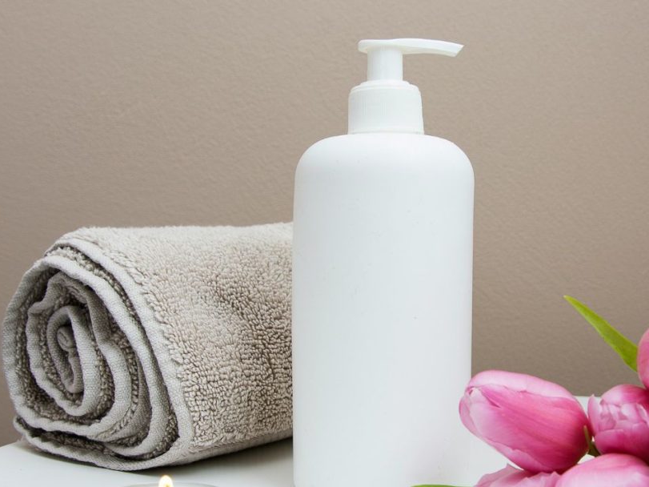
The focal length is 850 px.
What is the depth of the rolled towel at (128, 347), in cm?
52.3
